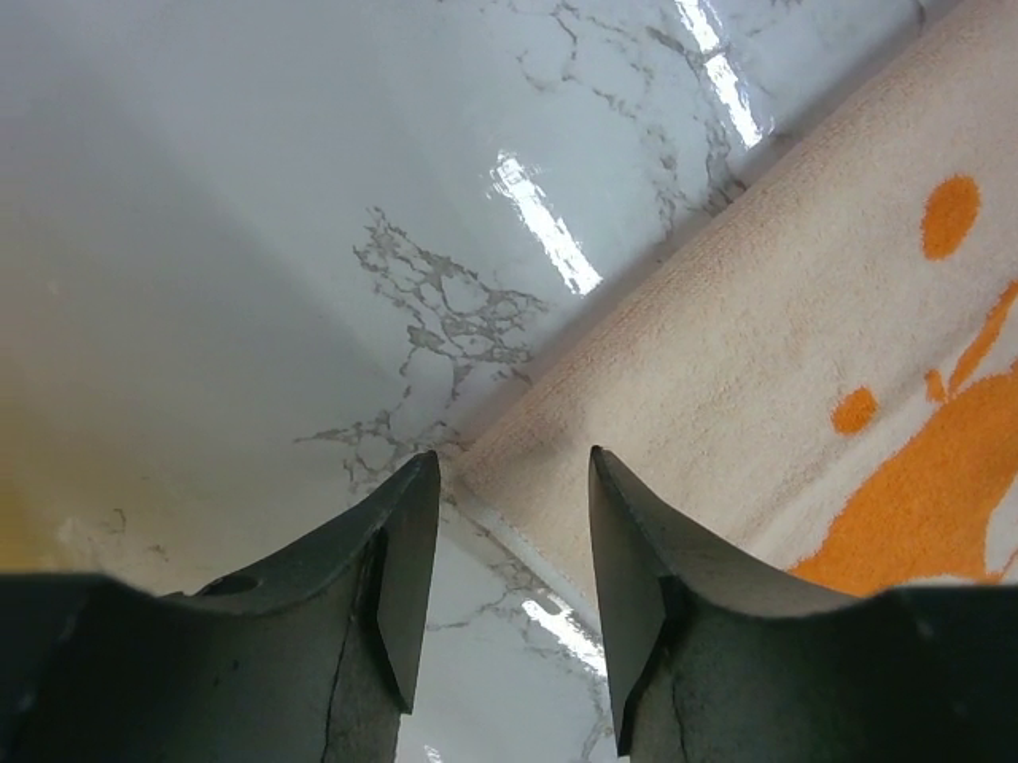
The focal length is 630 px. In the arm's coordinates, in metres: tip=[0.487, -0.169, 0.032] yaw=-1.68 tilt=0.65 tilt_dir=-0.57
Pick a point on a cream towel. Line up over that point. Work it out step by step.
Cream towel: at (807, 380)
Going straight down, the gripper lands at: (493, 439)
Offset right in the picture ≈ 0.099 m
Offset up in the picture ≈ 0.006 m
Picture right, in the arm's axes = (cos(yaw), sin(yaw)) = (cos(-1.68), sin(-1.68)) = (-0.109, -0.994)
Picture up, in the arm's axes = (-sin(yaw), cos(yaw)) = (0.994, -0.109)
Move = offset right · picture right + offset up · picture up = 0.099 · (-0.109, -0.994) + 0.006 · (0.994, -0.109) = (-0.005, -0.099) m
New position = tip + move = (0.487, -0.169) + (-0.005, -0.099) = (0.482, -0.268) m
Length of the move = √((-0.005)² + (-0.099)²) = 0.099 m
Lined up before moving (within 0.02 m)? 0.099 ≥ 0.02, so no
